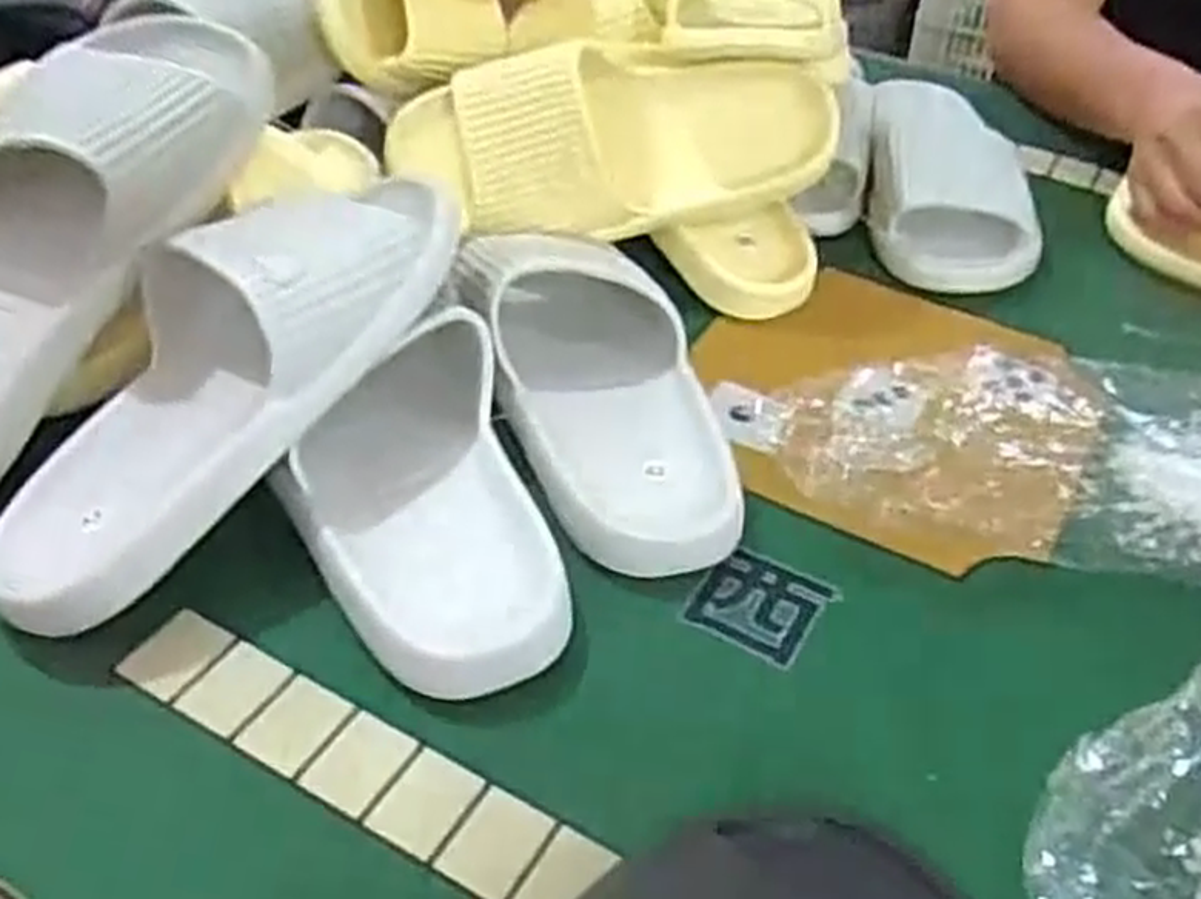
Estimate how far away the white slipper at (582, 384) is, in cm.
57.2
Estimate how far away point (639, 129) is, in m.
0.622
